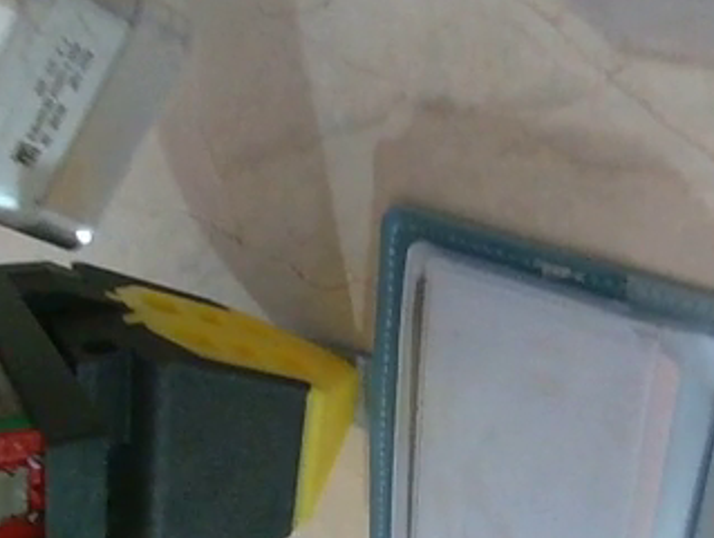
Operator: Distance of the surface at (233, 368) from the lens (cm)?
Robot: roughly 17.3 cm
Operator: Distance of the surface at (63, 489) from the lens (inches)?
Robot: roughly 5.3 in
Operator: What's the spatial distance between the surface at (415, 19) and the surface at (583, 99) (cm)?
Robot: roughly 4.1 cm
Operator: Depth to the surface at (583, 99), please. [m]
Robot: roughly 0.161 m
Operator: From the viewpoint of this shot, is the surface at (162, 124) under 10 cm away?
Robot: no
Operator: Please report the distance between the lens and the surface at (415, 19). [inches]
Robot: roughly 7.1 in
